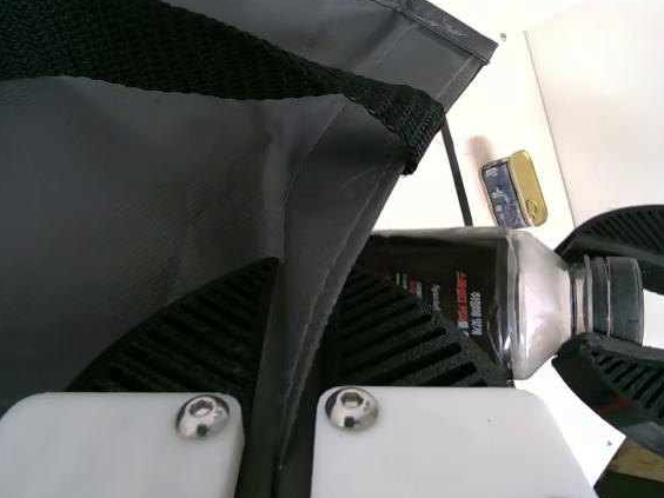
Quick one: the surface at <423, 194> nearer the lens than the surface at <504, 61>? yep
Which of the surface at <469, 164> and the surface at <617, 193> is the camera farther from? The surface at <617, 193>, I'd say.
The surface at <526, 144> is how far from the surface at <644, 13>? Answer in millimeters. About 232 mm, straight-line.
